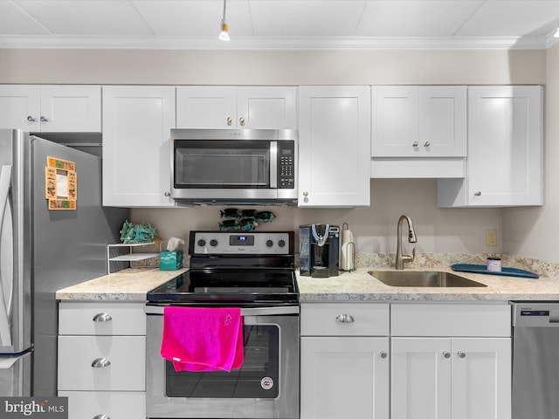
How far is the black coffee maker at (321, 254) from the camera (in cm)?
210.5
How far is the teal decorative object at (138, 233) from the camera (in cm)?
231.2
